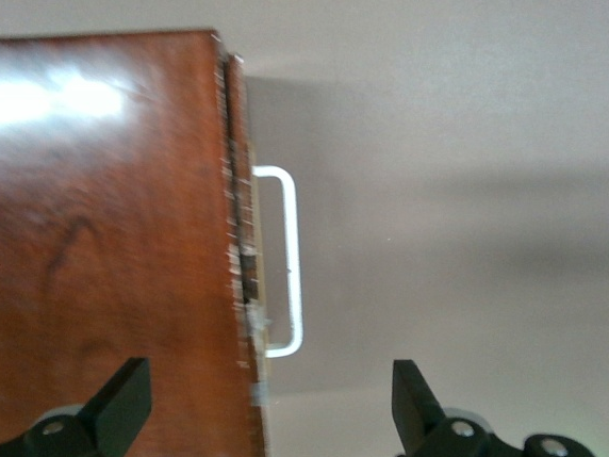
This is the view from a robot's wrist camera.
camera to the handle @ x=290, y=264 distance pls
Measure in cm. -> It's roughly 50.9 cm from the lens.
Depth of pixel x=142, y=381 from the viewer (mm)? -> That's 144 mm.
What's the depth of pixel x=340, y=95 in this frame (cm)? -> Pixel x=340, y=95 sits about 47.2 cm away.
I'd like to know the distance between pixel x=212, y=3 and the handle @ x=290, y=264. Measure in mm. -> I get 307 mm.
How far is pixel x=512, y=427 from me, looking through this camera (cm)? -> Close to 58.7 cm.
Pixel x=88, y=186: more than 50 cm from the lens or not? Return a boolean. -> False
